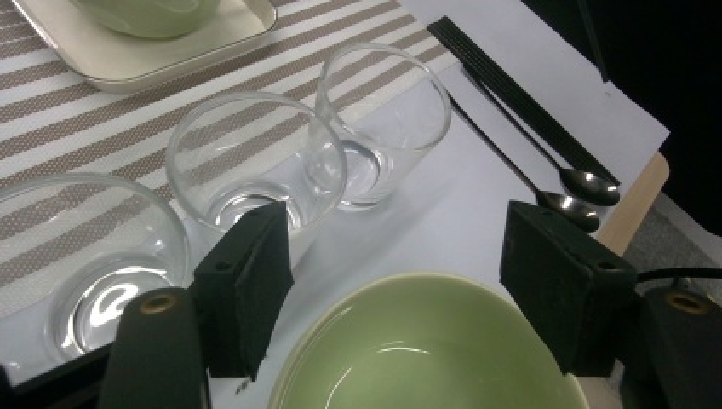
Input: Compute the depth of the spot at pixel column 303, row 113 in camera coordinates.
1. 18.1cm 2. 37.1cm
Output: 1
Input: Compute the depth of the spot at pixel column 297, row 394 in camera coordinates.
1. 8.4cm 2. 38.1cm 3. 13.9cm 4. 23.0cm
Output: 3
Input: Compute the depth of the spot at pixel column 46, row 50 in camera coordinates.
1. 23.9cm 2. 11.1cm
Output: 1
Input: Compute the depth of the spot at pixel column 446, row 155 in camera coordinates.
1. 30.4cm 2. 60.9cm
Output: 1
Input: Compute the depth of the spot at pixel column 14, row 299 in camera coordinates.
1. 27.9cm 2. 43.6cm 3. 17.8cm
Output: 3
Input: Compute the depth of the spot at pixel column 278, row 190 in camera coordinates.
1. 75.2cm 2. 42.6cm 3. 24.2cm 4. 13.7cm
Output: 3
